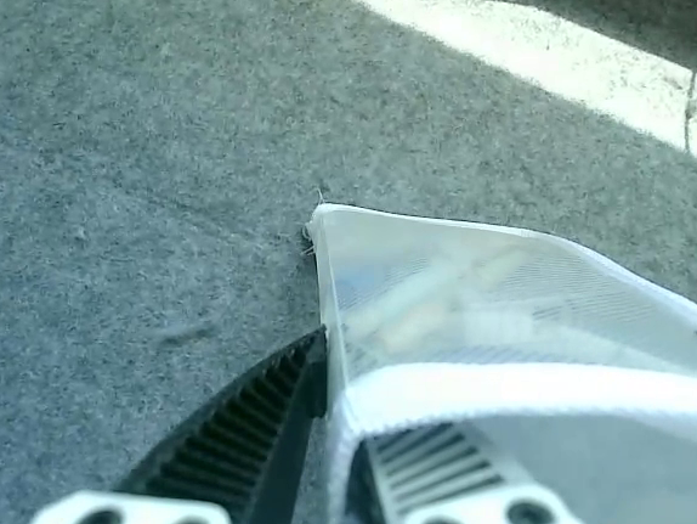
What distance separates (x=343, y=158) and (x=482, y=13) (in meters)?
0.125

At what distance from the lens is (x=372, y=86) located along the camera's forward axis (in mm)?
311

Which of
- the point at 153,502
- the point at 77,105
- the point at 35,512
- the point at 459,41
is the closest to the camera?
the point at 153,502

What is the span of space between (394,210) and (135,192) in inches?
5.35

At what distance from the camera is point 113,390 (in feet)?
0.861

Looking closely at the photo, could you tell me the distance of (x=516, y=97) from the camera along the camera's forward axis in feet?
1.037

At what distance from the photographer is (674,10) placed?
0.339 meters

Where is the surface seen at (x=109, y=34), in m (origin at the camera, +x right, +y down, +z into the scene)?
(-0.133, -0.126, 0.306)

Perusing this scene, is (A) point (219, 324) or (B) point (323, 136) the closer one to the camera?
(A) point (219, 324)

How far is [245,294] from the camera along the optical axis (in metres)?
0.278

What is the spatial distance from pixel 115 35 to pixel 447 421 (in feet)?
0.982

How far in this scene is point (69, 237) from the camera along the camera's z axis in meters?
0.279

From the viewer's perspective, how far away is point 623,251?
29.8cm

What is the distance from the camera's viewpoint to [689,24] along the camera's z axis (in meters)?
0.337

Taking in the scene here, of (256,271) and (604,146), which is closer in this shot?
(256,271)

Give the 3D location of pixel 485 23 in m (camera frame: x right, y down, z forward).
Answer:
(0.080, -0.140, 0.326)
